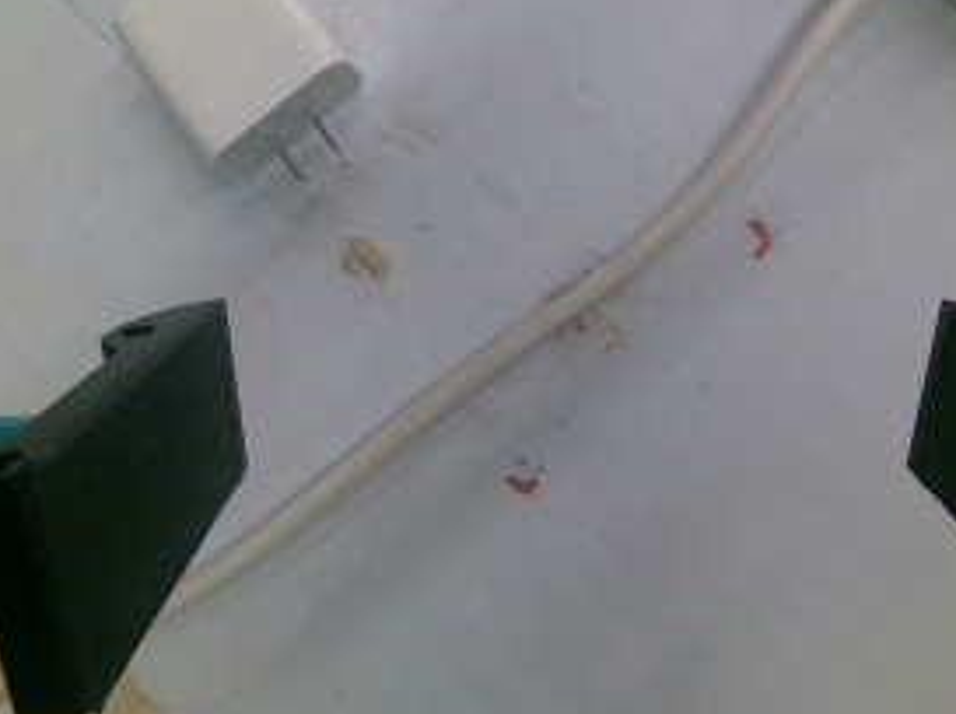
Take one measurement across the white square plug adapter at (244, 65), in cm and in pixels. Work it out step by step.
Physical size ≈ 4.4 cm
Edges: (177, 114), (314, 16)
Size in pixels = √((314 - 177)² + (114 - 16)²) = 168 px
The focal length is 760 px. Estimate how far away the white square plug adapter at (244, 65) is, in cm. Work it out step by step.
Depth = focal length × physical size / size in pixels = 760 × 4.4 / 168 = 19.9 cm
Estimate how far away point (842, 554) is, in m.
0.212
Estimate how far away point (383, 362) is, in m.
0.222
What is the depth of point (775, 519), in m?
0.213
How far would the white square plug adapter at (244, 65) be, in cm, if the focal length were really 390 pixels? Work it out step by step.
Depth = focal length × physical size / size in pixels = 390 × 4.4 / 168 = 10.2 cm
